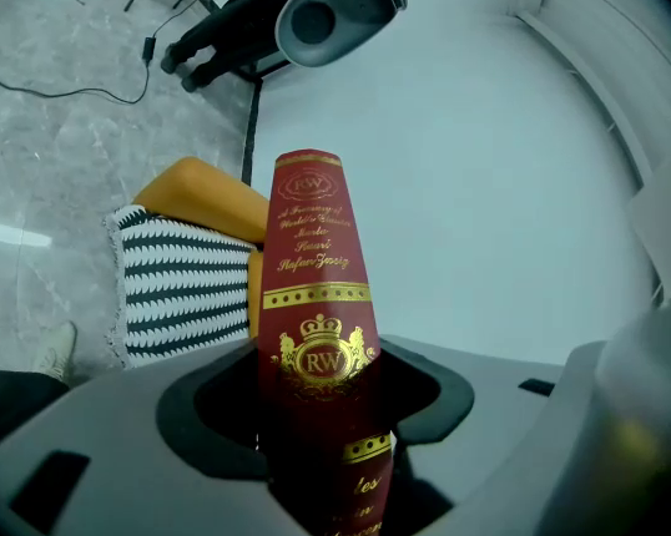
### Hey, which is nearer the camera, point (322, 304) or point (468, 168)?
point (322, 304)

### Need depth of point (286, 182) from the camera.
~4.2in

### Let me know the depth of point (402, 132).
~31.4in

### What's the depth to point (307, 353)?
~3.4in

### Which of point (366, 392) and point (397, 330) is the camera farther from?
point (397, 330)

